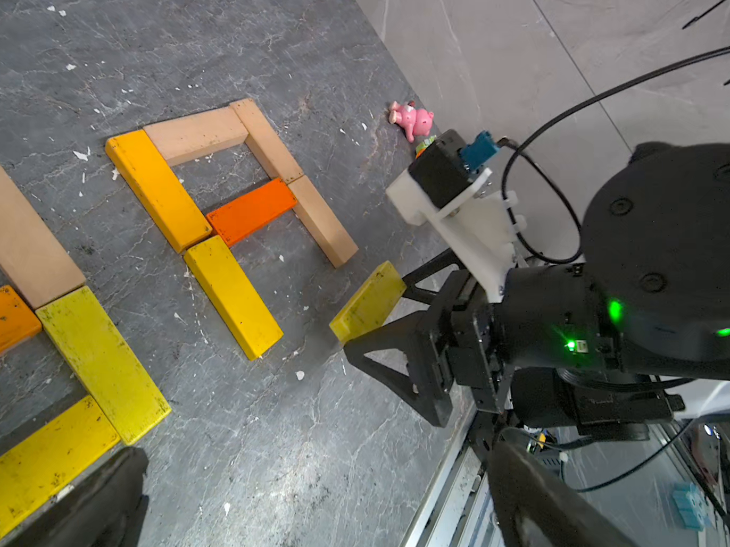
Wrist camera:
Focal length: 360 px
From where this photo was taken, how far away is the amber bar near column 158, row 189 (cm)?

Maybe 24.5 cm.

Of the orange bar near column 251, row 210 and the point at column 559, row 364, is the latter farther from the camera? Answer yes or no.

no

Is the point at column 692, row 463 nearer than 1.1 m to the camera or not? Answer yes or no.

yes

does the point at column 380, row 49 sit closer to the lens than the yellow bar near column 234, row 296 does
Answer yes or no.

no

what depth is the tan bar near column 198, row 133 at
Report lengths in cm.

28.5 cm.

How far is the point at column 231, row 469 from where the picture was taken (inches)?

The camera is 9.0 in from the point at column 231, row 469.

